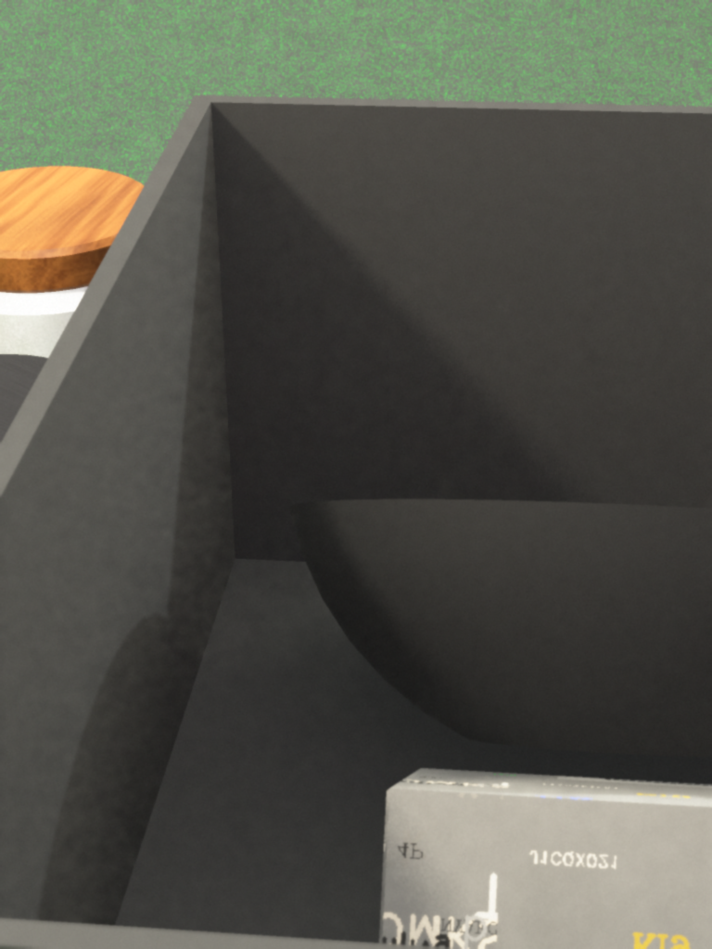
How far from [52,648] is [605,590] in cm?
13.6

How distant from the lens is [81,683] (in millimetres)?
551

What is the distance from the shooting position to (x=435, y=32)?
4.400 m

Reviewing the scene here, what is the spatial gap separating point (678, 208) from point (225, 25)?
3886 millimetres

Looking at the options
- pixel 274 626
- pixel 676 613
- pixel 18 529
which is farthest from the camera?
pixel 274 626

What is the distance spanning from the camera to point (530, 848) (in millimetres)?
515

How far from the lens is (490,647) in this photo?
1.852 feet

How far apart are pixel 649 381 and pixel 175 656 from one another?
0.180 m

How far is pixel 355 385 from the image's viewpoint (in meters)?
0.733

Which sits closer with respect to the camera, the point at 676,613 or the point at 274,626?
the point at 676,613

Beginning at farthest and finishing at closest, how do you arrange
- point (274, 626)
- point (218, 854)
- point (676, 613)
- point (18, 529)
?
point (274, 626) → point (218, 854) → point (676, 613) → point (18, 529)

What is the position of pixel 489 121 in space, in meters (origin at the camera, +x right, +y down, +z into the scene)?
(0.041, -0.109, 0.683)

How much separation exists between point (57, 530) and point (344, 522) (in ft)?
0.301

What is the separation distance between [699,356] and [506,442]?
71 mm

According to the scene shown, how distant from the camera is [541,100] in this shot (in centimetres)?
403.4

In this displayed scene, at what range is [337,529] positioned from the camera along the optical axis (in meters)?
0.587

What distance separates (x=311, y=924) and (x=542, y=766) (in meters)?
0.098

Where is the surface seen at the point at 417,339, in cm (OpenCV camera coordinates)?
(2.0, -4.4, 72.2)

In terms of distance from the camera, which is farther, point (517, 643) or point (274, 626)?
point (274, 626)

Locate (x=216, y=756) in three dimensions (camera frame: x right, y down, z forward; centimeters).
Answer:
(-4.2, 8.6, 66.9)

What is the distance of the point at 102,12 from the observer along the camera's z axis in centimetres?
456.3

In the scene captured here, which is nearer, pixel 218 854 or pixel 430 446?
pixel 218 854

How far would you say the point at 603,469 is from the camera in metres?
0.737
